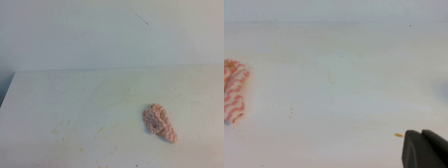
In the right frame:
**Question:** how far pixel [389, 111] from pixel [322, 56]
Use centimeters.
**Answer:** 17.1 cm

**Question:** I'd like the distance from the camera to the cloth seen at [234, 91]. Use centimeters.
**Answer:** 30.1 cm

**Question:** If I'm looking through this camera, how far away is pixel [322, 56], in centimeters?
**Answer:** 40.8 cm

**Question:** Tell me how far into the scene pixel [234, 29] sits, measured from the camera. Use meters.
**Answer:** 0.480 m

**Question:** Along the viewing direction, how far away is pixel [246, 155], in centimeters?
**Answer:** 25.0 cm

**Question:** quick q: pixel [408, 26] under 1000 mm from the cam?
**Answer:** yes

